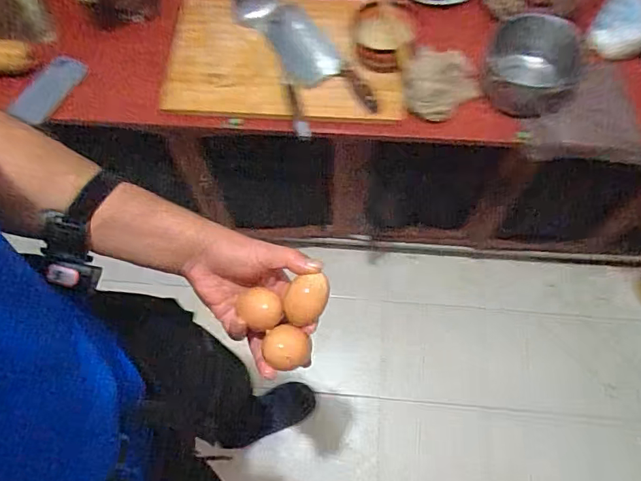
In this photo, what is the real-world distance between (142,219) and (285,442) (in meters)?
1.117

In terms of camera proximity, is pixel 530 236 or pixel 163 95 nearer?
pixel 163 95

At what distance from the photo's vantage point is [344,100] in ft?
3.080

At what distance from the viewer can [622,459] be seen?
1398mm

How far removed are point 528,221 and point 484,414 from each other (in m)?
0.582

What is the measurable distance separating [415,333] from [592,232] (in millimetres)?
581

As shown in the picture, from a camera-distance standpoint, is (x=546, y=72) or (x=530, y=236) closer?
(x=546, y=72)

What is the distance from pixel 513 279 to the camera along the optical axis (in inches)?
63.12

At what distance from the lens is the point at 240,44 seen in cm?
99.6

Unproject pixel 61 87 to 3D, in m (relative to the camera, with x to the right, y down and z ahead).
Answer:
(-0.535, -0.314, 1.018)

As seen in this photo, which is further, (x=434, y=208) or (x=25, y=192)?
(x=434, y=208)

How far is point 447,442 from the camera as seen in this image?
140.5 cm

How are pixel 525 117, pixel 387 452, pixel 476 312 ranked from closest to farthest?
1. pixel 525 117
2. pixel 387 452
3. pixel 476 312

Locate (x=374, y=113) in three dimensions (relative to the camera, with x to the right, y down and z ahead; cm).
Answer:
(10.1, -23.7, 92.4)

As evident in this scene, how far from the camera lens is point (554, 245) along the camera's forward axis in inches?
56.25

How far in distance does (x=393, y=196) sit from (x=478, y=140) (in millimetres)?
502

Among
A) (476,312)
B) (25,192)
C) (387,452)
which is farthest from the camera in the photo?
(476,312)

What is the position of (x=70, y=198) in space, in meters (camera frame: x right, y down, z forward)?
(-0.227, -0.038, 0.442)

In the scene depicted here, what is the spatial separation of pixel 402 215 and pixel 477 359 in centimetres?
50.5

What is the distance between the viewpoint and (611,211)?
4.235ft

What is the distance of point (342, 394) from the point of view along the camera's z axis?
1451mm

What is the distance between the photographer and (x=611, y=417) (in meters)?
1.450

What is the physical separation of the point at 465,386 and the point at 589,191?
650 millimetres
